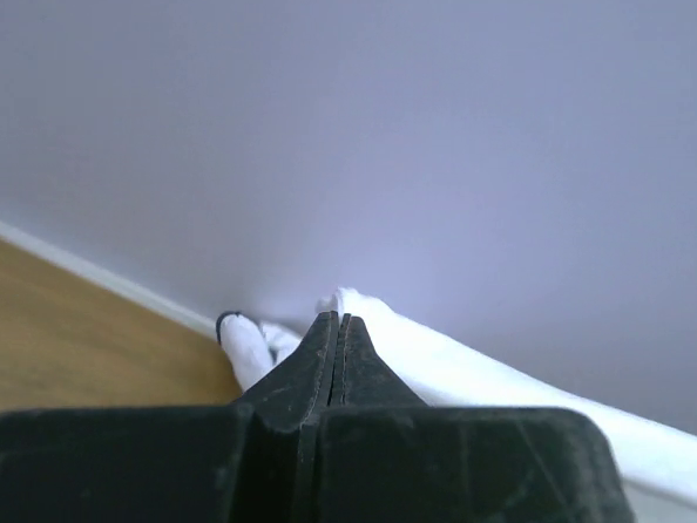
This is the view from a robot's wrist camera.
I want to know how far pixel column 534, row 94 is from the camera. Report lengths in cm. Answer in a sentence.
The distance from the camera to pixel column 534, row 94 is 38.7 cm.
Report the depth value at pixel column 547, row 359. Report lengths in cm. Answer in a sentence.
The range from the camera to pixel column 547, row 359 is 65.9 cm.
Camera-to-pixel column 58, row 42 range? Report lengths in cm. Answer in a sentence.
From the viewpoint of this photo, pixel column 58, row 42 is 40.2 cm away.
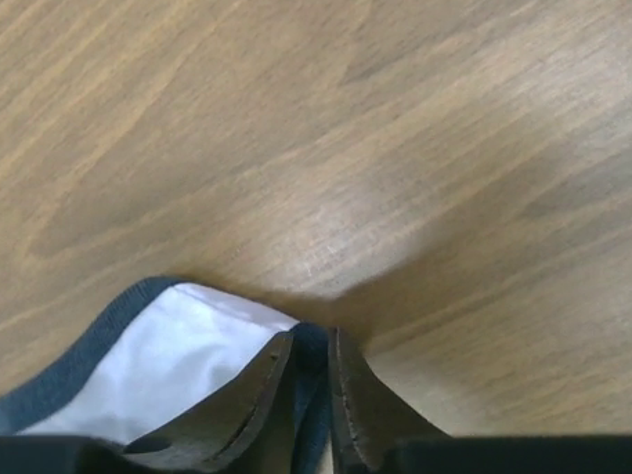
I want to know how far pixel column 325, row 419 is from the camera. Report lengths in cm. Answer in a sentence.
The distance from the camera to pixel column 325, row 419 is 16.6 cm.
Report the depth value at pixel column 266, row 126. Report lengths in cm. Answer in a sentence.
The range from the camera to pixel column 266, row 126 is 17.0 cm.
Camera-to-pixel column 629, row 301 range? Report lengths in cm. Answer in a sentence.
From the viewpoint of this photo, pixel column 629, row 301 is 14.4 cm away.
